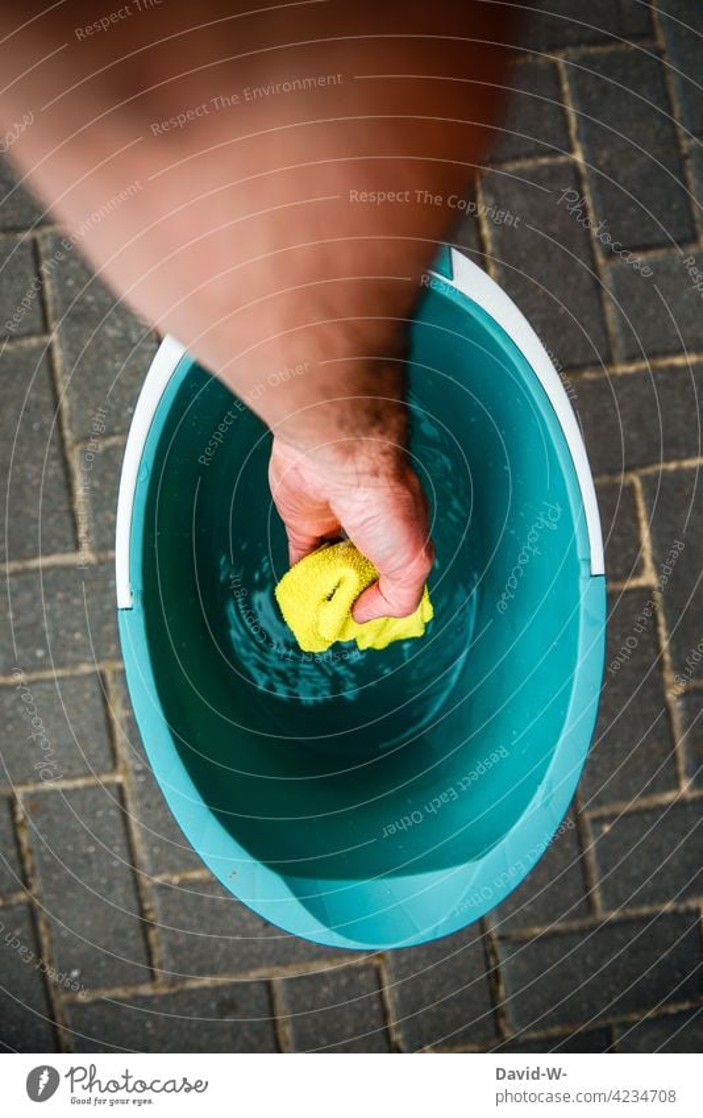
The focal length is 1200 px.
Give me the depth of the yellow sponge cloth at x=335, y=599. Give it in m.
0.726 meters
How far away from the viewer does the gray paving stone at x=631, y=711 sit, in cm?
88.6 centimeters
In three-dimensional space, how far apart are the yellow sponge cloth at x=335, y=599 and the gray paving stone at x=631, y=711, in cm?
28.4 centimeters
